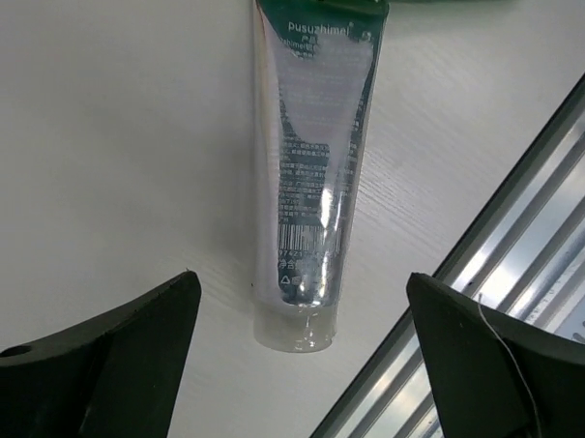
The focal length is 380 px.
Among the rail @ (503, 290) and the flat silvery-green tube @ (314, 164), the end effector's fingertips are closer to the flat silvery-green tube.
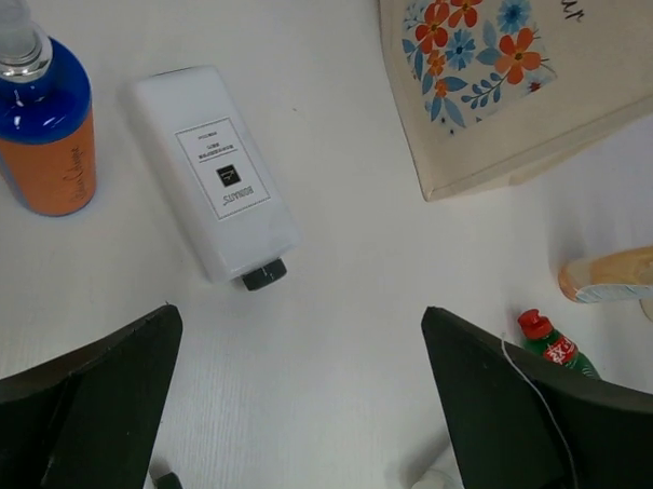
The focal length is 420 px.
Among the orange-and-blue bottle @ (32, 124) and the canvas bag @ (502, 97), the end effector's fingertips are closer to the orange-and-blue bottle.
